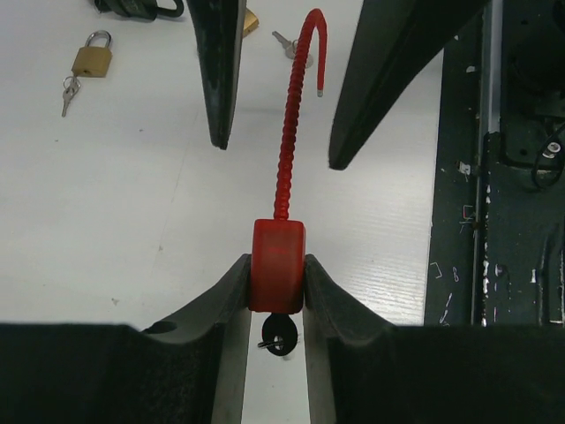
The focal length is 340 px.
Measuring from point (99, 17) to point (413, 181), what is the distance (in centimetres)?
40.7

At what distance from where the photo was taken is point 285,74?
0.355 m

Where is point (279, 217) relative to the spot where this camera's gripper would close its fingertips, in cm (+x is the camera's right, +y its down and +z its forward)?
(0.2, -1.8, -2.5)

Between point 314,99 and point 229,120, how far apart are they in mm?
264

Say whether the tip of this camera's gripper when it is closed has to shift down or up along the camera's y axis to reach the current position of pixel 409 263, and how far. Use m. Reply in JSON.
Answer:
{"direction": "down", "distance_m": 0.021}

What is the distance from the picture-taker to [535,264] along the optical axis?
0.278 m

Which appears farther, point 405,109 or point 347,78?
point 405,109

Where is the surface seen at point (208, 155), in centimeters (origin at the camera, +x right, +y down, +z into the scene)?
(-7.5, -6.1, 33.9)

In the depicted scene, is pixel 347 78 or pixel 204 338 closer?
pixel 204 338

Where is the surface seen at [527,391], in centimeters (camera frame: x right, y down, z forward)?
(2.2, 1.6, 3.0)

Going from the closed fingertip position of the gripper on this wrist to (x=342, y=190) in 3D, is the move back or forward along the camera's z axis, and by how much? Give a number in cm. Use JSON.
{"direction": "forward", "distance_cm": 16.5}

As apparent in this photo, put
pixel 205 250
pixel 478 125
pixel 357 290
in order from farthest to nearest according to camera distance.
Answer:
1. pixel 478 125
2. pixel 205 250
3. pixel 357 290

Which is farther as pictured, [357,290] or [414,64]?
[357,290]

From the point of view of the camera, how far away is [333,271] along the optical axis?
0.296 metres

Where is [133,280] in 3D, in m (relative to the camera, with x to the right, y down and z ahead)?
(-0.137, 0.058, 0.311)

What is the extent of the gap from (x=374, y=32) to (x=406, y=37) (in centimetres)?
1.6

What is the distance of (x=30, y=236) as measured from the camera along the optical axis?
33.5cm

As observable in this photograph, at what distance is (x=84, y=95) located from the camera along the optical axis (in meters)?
0.375

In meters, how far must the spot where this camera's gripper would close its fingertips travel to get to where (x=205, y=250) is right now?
0.177

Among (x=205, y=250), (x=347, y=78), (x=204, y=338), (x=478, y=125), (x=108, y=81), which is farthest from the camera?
(x=108, y=81)

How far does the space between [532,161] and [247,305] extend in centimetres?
30.0

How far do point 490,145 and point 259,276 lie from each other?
0.288 m

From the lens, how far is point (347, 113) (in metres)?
0.103

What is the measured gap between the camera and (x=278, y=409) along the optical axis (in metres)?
0.270

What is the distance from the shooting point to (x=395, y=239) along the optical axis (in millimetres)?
298

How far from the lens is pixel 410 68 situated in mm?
81

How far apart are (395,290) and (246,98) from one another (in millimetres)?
234
